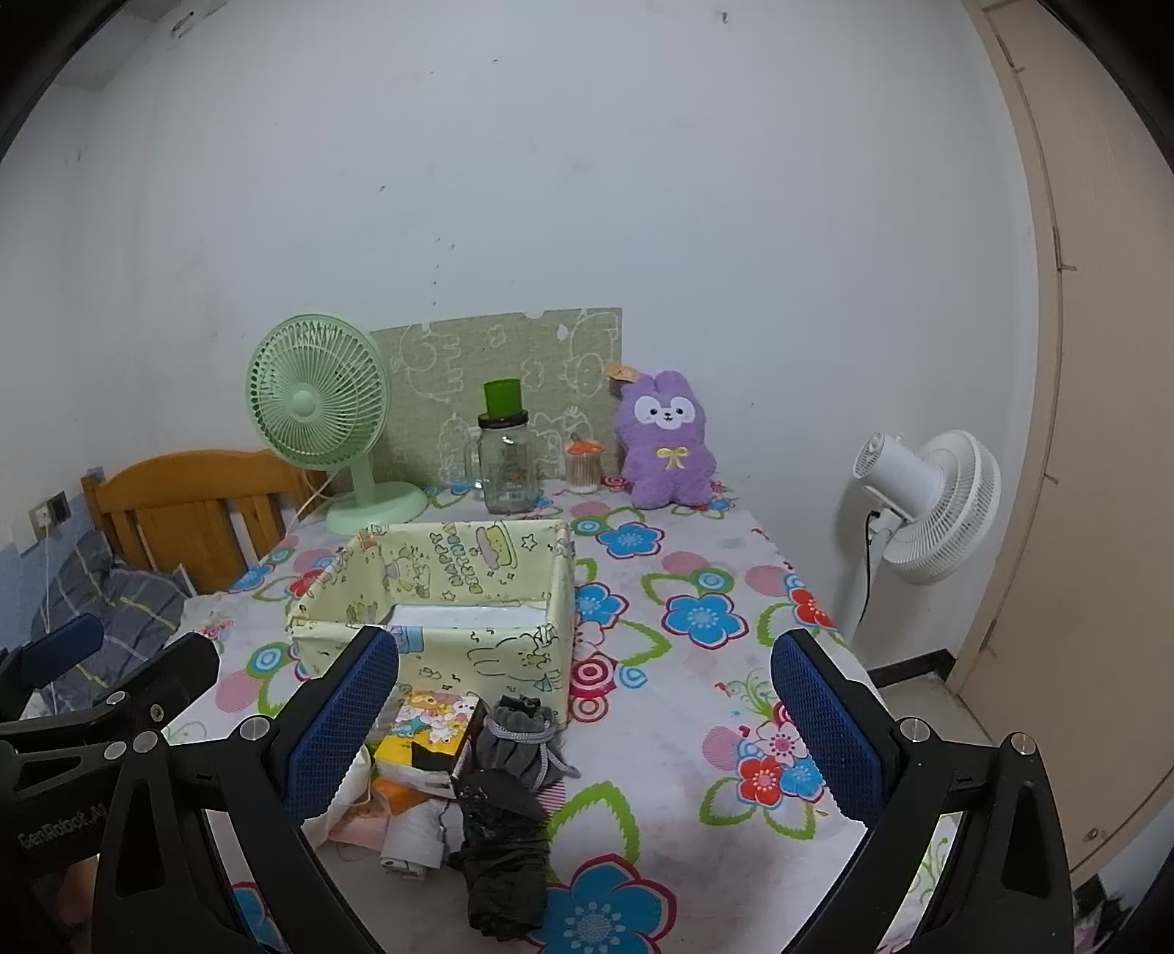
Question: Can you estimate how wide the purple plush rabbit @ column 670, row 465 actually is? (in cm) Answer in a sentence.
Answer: Width-wise, the purple plush rabbit @ column 670, row 465 comes in at 12 centimetres.

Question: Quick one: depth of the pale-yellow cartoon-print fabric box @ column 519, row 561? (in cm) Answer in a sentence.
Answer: Along the camera's viewing axis, the pale-yellow cartoon-print fabric box @ column 519, row 561 is 40 centimetres out.

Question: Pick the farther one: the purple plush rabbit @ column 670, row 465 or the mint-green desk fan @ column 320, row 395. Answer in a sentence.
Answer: Of the purple plush rabbit @ column 670, row 465 and the mint-green desk fan @ column 320, row 395, the one sitting further away is the purple plush rabbit.

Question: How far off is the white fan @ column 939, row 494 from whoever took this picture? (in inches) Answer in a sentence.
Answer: In camera coordinates, the white fan @ column 939, row 494 has a depth of 23 inches.

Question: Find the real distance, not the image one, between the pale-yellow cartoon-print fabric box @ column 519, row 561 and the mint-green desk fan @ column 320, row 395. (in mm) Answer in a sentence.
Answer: Taking depth into account, the pale-yellow cartoon-print fabric box @ column 519, row 561 and the mint-green desk fan @ column 320, row 395 are 341 millimetres apart.

